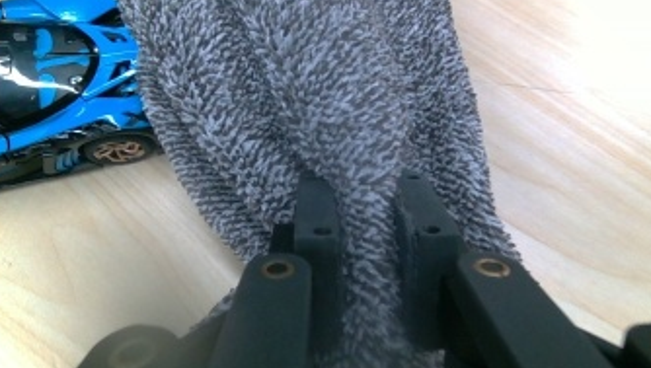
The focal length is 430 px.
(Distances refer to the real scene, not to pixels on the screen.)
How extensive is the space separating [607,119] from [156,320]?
0.187 meters

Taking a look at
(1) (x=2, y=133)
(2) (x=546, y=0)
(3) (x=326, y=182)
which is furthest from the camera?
(2) (x=546, y=0)

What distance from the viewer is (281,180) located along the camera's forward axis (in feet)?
0.310

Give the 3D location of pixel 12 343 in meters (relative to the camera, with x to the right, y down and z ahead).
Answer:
(-0.105, 0.053, 0.140)

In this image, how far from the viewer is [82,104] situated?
141mm

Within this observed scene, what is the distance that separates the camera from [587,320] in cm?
14.8

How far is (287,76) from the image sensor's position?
0.093 m

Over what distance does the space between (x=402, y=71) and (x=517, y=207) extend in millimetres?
80

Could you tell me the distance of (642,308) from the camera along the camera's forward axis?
0.150m

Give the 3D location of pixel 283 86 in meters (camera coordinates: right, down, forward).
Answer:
(-0.009, -0.021, 0.093)

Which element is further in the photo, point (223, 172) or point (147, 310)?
point (147, 310)

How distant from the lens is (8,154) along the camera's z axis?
135 mm

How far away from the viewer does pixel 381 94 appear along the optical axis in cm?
9.4

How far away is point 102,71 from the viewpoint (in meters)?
0.146

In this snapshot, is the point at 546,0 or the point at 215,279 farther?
the point at 546,0

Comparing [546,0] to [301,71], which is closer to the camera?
[301,71]

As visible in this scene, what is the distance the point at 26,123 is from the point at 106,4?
2.02 inches

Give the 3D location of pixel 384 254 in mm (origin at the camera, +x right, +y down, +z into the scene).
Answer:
(12, 14, 87)

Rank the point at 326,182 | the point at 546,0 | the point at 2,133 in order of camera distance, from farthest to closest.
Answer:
the point at 546,0 > the point at 2,133 > the point at 326,182

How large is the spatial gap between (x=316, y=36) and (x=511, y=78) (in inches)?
4.46

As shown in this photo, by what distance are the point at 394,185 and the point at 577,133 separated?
117 mm

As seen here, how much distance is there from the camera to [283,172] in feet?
0.311
